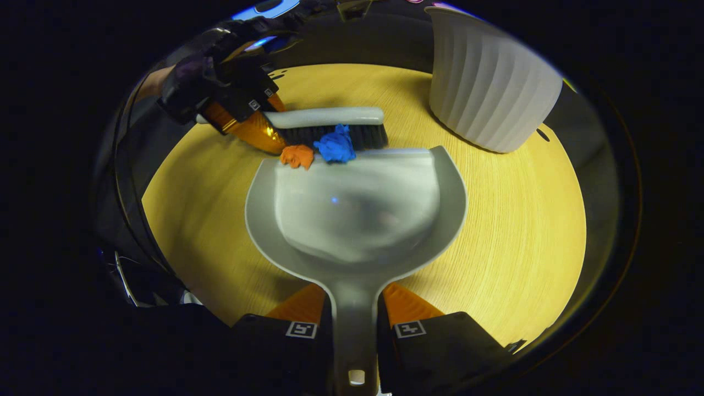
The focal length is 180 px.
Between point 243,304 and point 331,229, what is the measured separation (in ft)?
0.48

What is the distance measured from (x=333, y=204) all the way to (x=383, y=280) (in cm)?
9.0

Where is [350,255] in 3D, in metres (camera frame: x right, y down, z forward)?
(-0.002, 0.052, 0.145)

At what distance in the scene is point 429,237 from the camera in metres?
0.14

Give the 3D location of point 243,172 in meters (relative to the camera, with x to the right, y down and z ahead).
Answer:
(-0.156, -0.048, 0.213)

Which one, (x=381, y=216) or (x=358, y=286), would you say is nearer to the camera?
(x=358, y=286)

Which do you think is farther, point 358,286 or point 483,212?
point 483,212

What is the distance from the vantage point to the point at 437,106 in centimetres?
20.1

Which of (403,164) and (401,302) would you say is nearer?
(401,302)

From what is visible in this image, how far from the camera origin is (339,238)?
0.15 metres

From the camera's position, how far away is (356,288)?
0.361 feet

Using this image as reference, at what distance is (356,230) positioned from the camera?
0.15 meters

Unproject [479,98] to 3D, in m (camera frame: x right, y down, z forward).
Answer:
(0.145, -0.135, 0.126)

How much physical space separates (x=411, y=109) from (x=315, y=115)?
0.574 feet

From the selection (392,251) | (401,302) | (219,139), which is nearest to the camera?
(401,302)

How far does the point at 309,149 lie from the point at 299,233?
3.82 inches

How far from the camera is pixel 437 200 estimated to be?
0.495ft

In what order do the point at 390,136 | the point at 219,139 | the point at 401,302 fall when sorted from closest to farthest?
the point at 401,302
the point at 390,136
the point at 219,139

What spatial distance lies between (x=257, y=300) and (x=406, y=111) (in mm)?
350

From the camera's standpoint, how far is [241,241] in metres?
0.17

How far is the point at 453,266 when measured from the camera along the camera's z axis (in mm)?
136

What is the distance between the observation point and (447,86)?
150 millimetres

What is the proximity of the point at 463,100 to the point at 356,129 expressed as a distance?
5.68 inches
